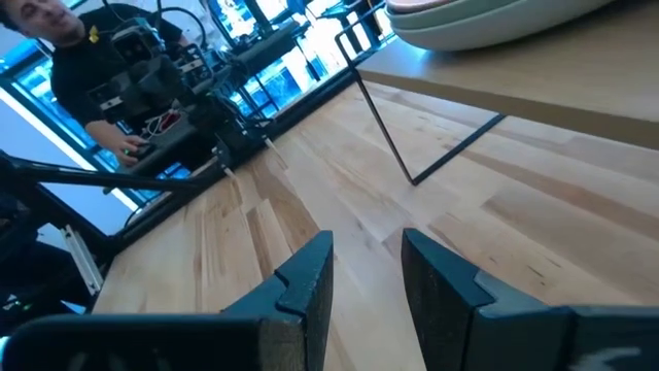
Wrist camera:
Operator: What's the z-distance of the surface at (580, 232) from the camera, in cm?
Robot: around 24.5 cm
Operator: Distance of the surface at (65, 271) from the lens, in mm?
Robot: around 717 mm
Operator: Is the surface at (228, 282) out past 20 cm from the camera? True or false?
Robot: true
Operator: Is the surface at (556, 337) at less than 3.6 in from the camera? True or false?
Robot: true
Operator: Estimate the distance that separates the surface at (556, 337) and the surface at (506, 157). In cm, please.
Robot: around 33.8 cm
